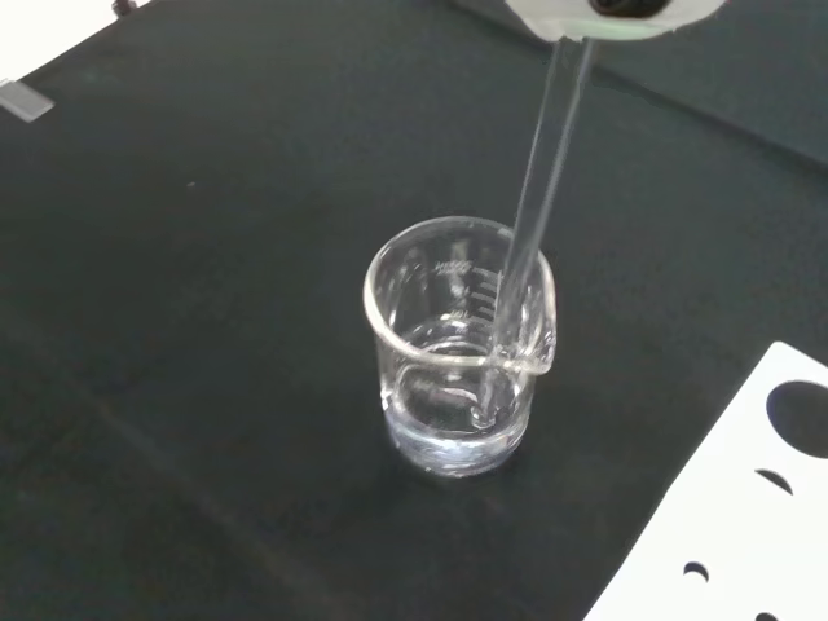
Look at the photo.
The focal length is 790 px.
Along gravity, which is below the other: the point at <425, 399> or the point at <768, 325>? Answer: The point at <768, 325>.
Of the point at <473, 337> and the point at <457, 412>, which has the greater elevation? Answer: The point at <457, 412>.
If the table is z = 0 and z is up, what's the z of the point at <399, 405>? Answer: 0.044 metres.
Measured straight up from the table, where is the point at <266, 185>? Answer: 0.000 metres.
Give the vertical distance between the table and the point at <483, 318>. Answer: 0.045 metres.
